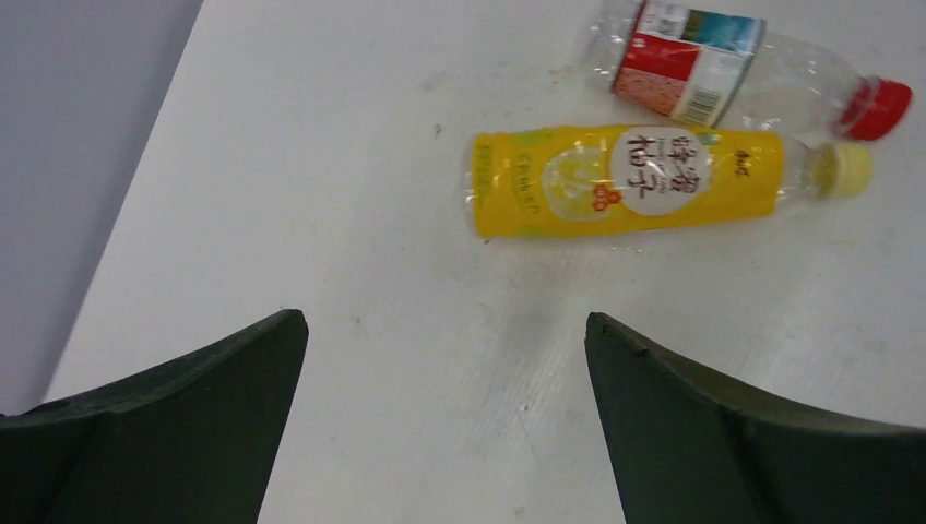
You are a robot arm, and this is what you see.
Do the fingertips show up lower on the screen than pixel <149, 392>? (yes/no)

No.

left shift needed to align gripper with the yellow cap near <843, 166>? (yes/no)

No

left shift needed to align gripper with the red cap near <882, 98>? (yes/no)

No

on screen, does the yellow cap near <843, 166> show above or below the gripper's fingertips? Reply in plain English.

The yellow cap near <843, 166> appears above the gripper's fingertips in the shot.

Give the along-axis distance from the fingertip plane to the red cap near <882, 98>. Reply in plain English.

Projected onto the approach axis, the distance from the fingertips to the red cap near <882, 98> comes to 5.9in.

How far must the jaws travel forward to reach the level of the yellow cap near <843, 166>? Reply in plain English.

Looking down the gripper's axis, the fingertips are behind the yellow cap near <843, 166> by 4.7in.

